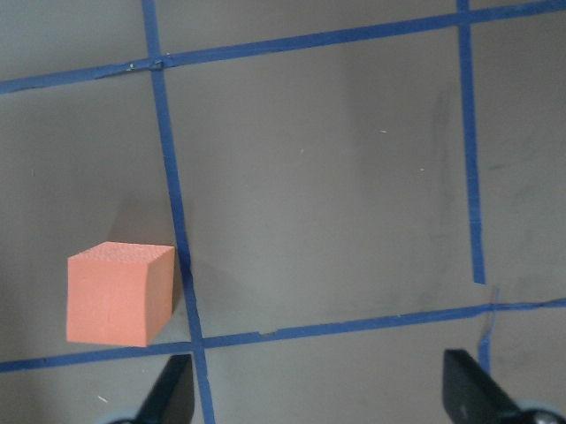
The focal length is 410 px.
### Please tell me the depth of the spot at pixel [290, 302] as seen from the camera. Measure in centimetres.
34.8 cm

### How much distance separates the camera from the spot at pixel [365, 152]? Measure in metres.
0.328 m

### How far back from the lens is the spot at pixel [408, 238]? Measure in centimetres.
33.7 cm

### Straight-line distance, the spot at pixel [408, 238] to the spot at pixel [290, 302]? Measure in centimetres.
11.2 cm

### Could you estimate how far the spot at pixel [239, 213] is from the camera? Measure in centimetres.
33.8 cm

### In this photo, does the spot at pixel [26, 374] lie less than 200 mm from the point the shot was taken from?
no

